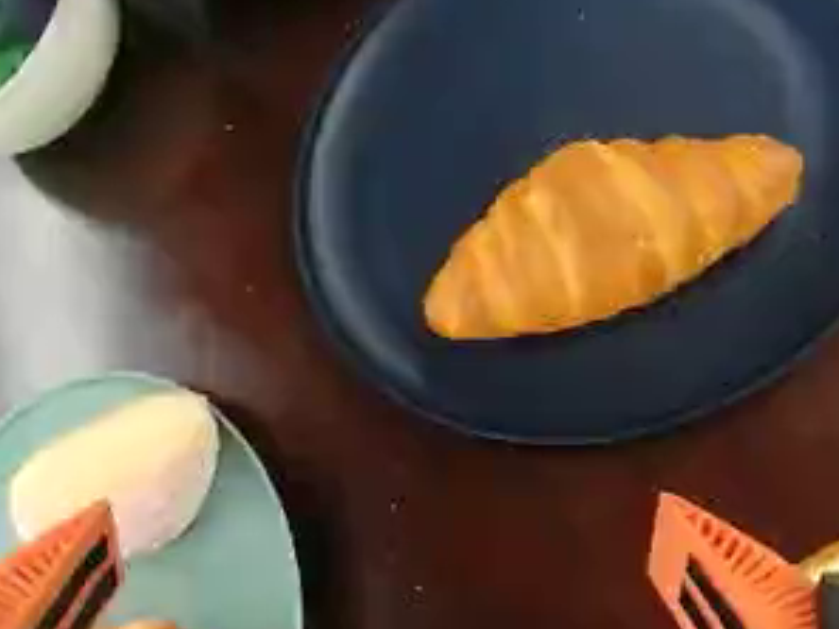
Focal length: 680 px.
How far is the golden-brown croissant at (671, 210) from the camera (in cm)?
24.4
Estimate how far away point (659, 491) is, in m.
0.25
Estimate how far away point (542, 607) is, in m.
0.26
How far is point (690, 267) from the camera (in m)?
0.24
